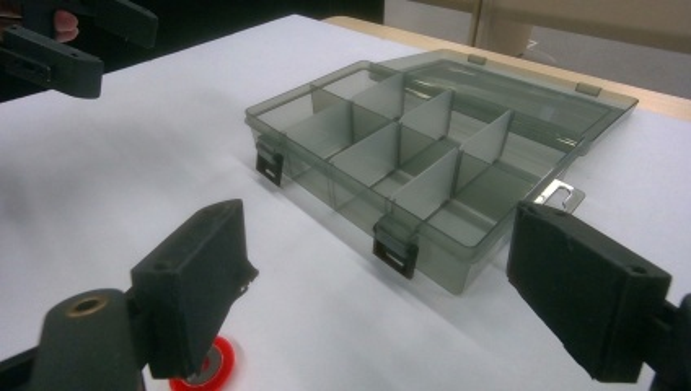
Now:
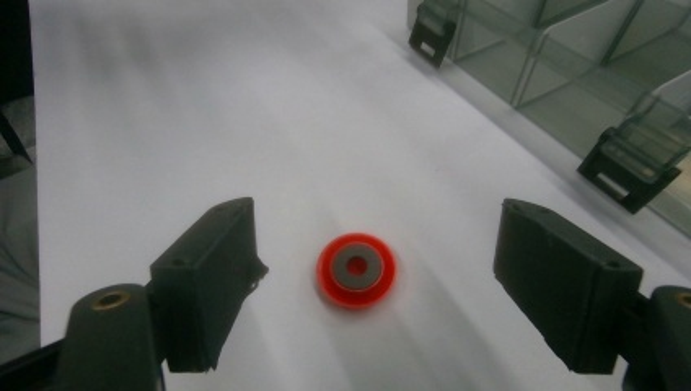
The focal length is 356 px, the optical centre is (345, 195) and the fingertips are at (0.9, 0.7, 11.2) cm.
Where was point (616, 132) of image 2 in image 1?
[379, 226]
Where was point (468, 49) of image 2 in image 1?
[301, 169]
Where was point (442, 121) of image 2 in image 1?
[282, 228]
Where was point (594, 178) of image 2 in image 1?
[384, 256]
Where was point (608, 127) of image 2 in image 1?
[375, 223]
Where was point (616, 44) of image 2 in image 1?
[399, 156]
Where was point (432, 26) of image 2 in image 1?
[267, 158]
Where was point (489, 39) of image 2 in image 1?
[304, 166]
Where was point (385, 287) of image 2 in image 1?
[224, 377]
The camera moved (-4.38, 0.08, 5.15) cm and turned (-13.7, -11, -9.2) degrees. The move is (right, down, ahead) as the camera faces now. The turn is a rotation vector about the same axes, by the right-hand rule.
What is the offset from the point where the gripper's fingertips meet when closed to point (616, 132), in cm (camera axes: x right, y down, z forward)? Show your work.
Match in image 1: (379, 226)
Lens distortion: small
With the camera's turn undone = (379, 226) rotated by (13.7, 11, 9.2) degrees = (452, 151)
Parallax in x = 452 - 616 = -164 px
Pixels from centre = 452 - 345 = 107 px
Depth = (focal length · move right - pixels from centre · move ahead) / parallax = (356 · (-4.38) - 107 · 5.15) / (-164) = (-1559.28 - 551.05) / (-164) = -2110.33 / (-164) = 12.9 cm
Right of the camera ≈ 10.0 cm
Down from the camera ≈ -2.3 cm
Offset = (right, down, depth) - fingertips = (10.0, -2.3, 12.9) - (0.9, 0.7, 11.2) = (9.1, -3.0, 1.7) cm
Between the fingers? no
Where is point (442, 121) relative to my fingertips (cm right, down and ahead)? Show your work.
Match in image 1: (282, 228)
Lens distortion: small
With the camera's turn undone = (282, 228) rotated by (13.7, 11, 9.2) degrees = (353, 138)
Parallax in x = 353 - 442 = -89 px
Pixels from centre = 353 - 345 = 8 px
Depth = (focal length · move right - pixels from centre · move ahead) / parallax = (356 · (-4.38) - 8 · 5.15) / (-89) = (-1559.28 - 41.2) / (-89) = -1600.48 / (-89) = 18.0 cm
Right of the camera = (x - centre x) · depth / focal length = (442 - 345) · 18.0 / 356 = 4.9 cm
Down from the camera = (y - centre y) · depth / focal length = (121 - 195) · 18.0 / 356 = -3.7 cm
Offset = (right, down, depth) - fingertips = (4.9, -3.7, 18.0) - (0.9, 0.7, 11.2) = (4.0, -4.4, 6.8) cm
Between the fingers? no
